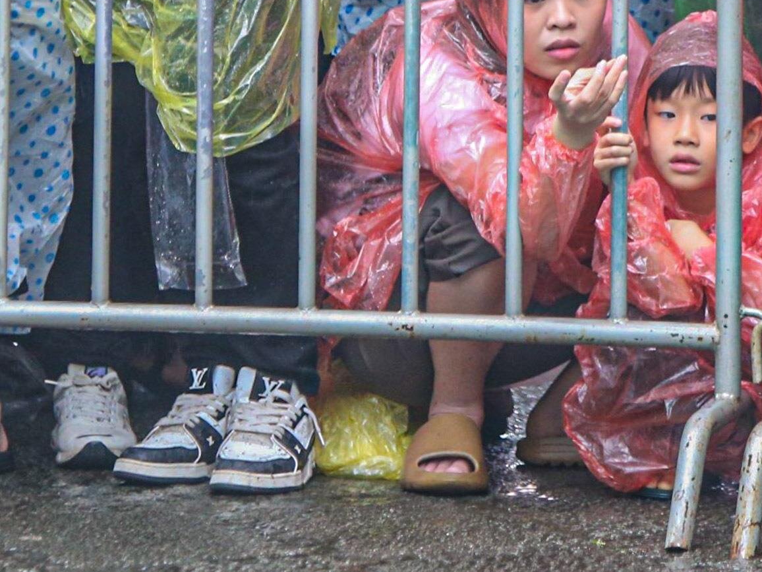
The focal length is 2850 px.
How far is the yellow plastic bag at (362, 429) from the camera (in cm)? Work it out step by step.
Endpoints: (320, 434), (409, 434)
Physical span ≈ 15.1 cm
Apparent span = 409 - 320 = 89 px
Depth = focal length × physical span / apparent span = 2850 × 15.1 / 89 = 483.5 cm
